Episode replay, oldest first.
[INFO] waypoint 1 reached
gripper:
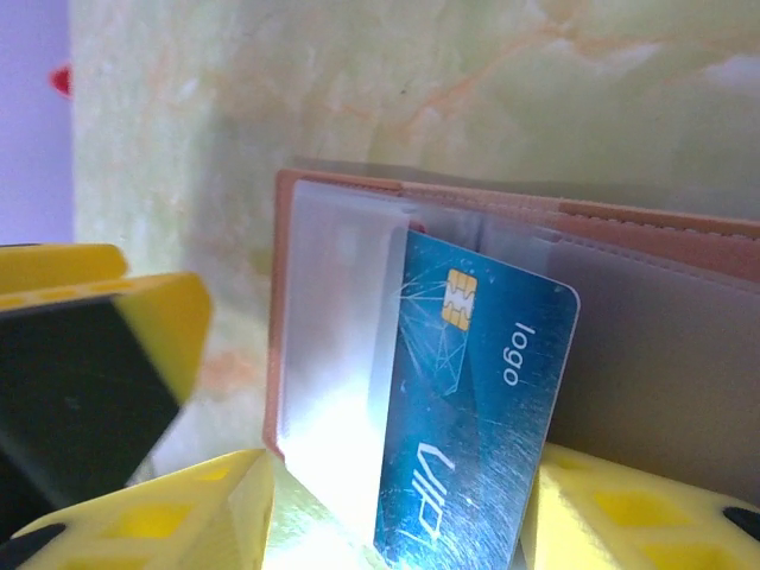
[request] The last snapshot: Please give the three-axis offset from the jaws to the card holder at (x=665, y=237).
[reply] right 4.7 centimetres, up 4.6 centimetres, forward 0.6 centimetres
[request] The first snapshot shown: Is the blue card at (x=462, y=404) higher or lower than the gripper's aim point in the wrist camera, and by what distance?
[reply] up 0.9 centimetres
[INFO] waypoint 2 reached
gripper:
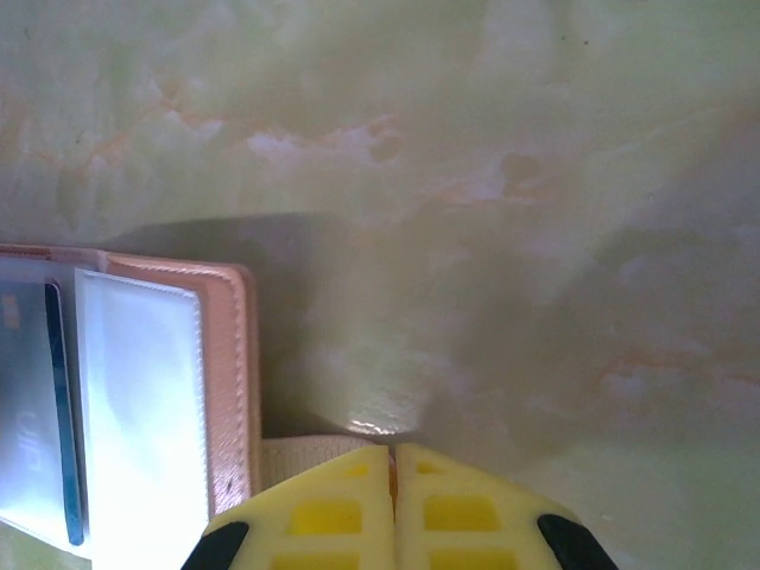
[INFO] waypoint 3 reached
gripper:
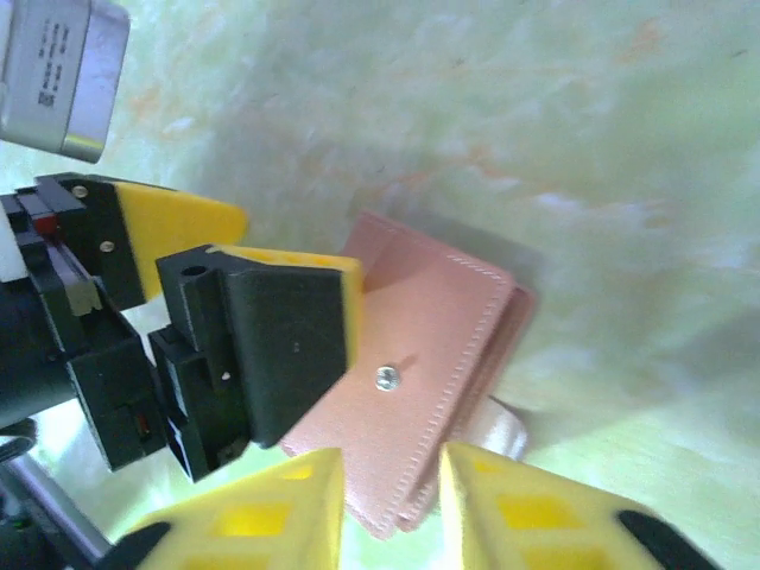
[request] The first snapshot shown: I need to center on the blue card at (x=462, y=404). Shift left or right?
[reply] right
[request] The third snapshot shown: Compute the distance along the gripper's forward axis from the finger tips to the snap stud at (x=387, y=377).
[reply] ~7.4 centimetres
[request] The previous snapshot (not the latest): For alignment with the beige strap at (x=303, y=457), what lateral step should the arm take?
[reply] left 2.1 centimetres
